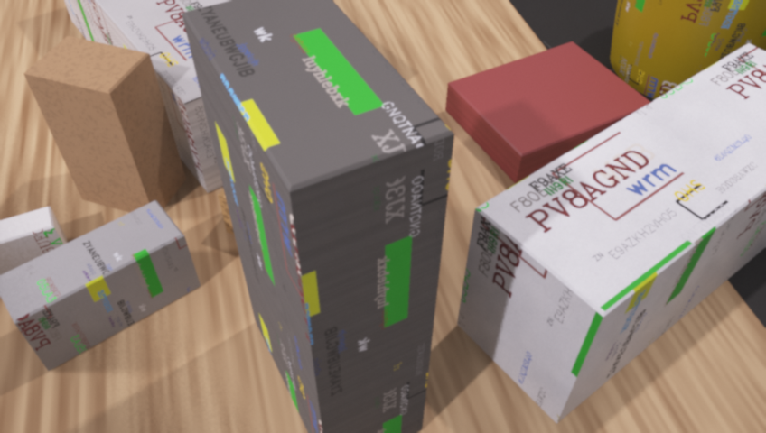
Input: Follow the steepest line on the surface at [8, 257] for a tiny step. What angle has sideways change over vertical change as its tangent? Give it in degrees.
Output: 0
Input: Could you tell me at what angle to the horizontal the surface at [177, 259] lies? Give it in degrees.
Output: 90
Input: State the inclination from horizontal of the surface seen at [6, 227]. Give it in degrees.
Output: 0
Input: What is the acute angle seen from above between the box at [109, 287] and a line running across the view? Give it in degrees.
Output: 39
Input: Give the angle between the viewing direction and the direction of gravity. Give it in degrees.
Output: 43
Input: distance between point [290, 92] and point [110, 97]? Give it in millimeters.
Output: 145
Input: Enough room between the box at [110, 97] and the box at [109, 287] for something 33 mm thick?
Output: No
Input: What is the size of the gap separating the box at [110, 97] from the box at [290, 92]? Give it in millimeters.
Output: 79
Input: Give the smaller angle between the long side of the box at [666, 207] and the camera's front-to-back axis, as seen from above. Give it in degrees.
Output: 52
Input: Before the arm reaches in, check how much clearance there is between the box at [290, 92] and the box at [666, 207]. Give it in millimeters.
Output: 36
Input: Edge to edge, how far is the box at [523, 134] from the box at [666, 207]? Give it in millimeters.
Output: 30
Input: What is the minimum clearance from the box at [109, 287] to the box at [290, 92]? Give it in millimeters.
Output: 32
